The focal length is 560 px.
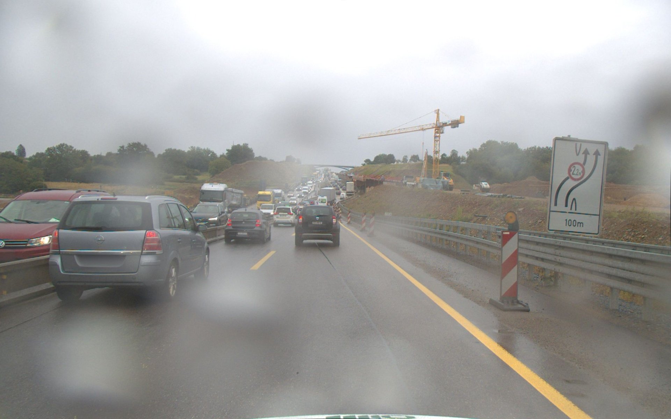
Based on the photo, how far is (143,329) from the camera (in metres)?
7.63

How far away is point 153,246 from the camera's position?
790cm

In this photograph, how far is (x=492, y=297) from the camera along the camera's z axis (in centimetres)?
912

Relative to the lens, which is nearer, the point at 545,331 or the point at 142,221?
the point at 142,221

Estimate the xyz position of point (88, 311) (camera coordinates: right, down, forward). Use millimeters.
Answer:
(-3417, 1359, 7637)

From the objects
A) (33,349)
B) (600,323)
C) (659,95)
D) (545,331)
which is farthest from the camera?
(659,95)

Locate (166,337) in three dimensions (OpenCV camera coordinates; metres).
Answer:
(-2.38, 1.71, 7.69)

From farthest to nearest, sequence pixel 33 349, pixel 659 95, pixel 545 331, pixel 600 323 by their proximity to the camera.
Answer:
pixel 659 95
pixel 545 331
pixel 600 323
pixel 33 349

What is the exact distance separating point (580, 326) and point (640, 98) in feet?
19.1

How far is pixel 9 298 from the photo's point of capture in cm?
815

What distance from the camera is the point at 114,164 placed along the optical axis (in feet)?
25.4

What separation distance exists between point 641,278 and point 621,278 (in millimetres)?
707

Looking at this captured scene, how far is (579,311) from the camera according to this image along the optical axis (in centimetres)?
878

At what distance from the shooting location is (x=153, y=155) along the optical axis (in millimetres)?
7817

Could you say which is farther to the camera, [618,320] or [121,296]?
[618,320]

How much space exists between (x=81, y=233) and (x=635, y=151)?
10.9 metres

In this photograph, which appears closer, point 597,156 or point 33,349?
point 33,349

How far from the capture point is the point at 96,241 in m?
7.64

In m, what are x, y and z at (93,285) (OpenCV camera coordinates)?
(-3.33, 1.02, 7.59)

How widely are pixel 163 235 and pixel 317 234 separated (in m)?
13.8

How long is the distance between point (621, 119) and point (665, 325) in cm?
570

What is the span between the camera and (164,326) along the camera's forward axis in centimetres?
728

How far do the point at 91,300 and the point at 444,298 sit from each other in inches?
210
